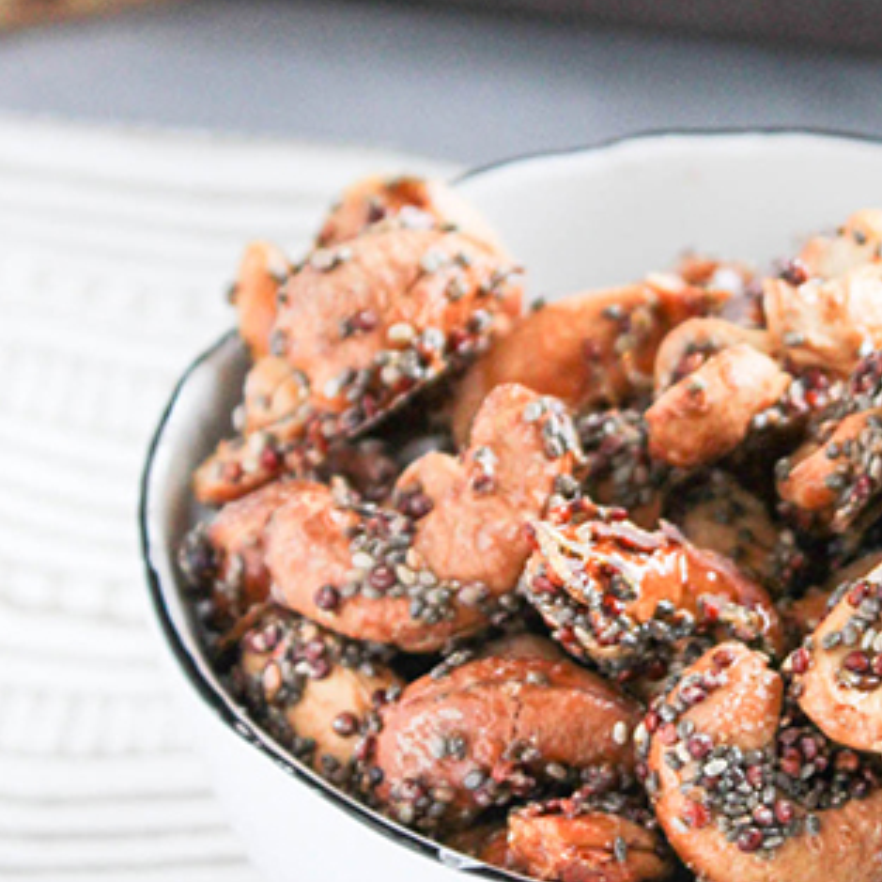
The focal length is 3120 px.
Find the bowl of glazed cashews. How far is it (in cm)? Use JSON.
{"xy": [784, 641], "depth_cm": 27.7}
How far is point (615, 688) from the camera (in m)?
0.28
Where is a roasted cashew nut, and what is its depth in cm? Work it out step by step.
Pixel: (359, 342)
Edge pixels: (195, 483), (480, 238)
Apparent size = √((480 − 195)² + (483 − 238)²) = 376 px
True size ≈ 3.6 cm
Distance from the camera = focal length × true size / apparent size = 3120 × 3.6 / 376 = 29.9 cm
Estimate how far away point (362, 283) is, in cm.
29.6
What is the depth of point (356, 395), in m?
0.29
